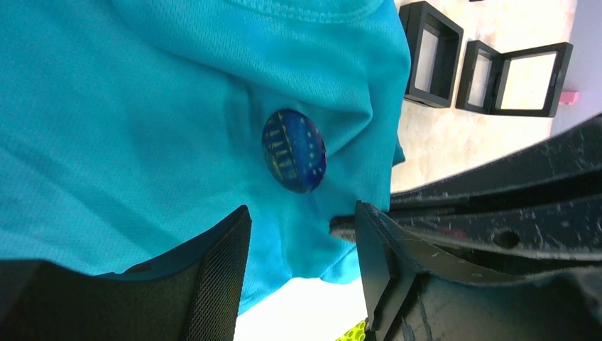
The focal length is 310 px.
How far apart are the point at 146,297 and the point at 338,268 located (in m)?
0.160

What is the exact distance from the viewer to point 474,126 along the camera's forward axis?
1.197 ft

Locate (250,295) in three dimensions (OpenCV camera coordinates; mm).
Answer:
(-36, 81, 197)

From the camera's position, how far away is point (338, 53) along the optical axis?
0.142 m

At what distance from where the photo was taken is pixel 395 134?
16.1 centimetres

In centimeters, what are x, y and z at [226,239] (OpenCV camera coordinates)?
(-2.6, 2.3, 10.2)

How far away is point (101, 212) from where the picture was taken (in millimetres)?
135

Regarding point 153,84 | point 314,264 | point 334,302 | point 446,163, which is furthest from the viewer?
point 446,163

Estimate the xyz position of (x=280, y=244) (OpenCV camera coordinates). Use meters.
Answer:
(-0.016, 0.047, 0.199)

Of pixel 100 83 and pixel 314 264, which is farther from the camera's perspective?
pixel 314 264

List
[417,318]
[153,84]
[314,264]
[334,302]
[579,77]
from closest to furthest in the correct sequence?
1. [417,318]
2. [153,84]
3. [314,264]
4. [334,302]
5. [579,77]

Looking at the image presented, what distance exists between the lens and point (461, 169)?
366mm

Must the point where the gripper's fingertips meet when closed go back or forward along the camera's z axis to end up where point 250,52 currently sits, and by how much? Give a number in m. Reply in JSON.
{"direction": "back", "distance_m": 0.024}

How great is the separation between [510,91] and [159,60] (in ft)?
1.461

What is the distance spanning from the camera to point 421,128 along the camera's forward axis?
292 mm

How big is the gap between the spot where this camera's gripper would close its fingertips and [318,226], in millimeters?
35

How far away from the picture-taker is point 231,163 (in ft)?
0.559

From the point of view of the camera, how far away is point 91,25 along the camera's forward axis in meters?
0.119

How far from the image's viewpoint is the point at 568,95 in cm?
57.7

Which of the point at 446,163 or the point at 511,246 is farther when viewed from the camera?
the point at 446,163

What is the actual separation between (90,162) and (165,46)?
0.192 feet

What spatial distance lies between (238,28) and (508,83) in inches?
16.21

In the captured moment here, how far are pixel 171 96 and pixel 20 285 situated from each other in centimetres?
12.5

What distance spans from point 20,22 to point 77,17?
0.055ft

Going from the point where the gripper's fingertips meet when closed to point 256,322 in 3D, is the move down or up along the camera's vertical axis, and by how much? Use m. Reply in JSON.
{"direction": "down", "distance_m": 0.086}

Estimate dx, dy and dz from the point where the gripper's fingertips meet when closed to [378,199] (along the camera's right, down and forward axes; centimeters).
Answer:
(3.6, -0.5, 0.4)

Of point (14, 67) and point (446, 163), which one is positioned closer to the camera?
point (14, 67)
